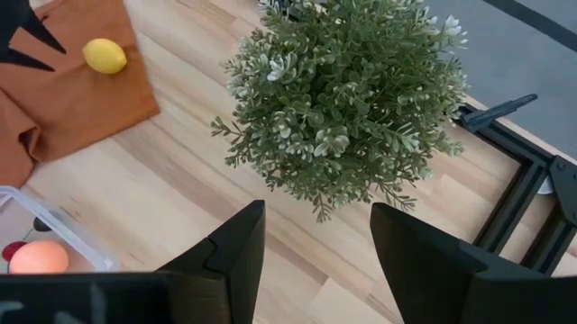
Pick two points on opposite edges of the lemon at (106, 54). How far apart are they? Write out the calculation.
Physical size ≈ 4.3 cm
Edge pixels: (93, 68), (116, 44)
Size in pixels = √((116 - 93)² + (68 - 44)²) = 33 px
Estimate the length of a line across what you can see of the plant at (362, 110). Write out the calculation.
Physical size ≈ 15.5 cm
Edge pixels: (235, 110), (456, 110)
Size in pixels = 456 - 235 = 221 px
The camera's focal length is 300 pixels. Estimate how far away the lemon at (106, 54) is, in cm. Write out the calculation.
Depth = focal length × physical size / size in pixels = 300 × 4.3 / 33 = 39.1 cm
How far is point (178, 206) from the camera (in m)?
0.372
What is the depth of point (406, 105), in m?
0.203
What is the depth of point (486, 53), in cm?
126.4
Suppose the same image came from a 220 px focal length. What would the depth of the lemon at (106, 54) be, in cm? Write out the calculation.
Depth = focal length × physical size / size in pixels = 220 × 4.3 / 33 = 28.7 cm
